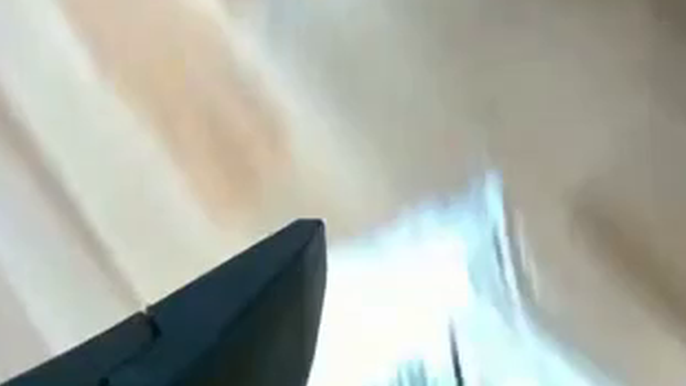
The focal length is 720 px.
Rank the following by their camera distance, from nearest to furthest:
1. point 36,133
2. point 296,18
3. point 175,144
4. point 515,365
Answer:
point 515,365
point 296,18
point 175,144
point 36,133

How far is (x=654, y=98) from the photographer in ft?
0.587

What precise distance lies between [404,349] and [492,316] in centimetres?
3.1

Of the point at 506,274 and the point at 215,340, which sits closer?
the point at 215,340

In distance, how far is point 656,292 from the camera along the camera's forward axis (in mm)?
178

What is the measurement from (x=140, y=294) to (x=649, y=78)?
0.195m

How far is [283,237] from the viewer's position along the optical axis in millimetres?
102

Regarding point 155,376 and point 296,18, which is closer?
point 155,376

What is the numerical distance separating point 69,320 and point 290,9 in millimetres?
149

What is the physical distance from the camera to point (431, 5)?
0.710 feet

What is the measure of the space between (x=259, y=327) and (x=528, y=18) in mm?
146

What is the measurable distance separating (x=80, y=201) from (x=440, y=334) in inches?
6.30

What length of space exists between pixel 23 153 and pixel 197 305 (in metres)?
0.267

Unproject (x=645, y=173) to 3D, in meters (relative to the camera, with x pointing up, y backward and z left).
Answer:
(0.005, -0.180, -0.079)

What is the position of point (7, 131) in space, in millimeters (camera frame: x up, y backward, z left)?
(27, -326, 138)

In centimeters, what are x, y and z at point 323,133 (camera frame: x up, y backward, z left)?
(2.0, -23.8, 0.6)

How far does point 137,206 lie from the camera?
0.928 ft

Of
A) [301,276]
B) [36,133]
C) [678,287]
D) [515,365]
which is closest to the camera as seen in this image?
[301,276]

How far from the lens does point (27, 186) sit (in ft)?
1.041

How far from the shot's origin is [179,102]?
0.273m

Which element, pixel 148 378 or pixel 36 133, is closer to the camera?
pixel 148 378

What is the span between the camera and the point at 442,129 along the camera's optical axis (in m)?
0.214

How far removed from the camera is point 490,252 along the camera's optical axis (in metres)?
0.204
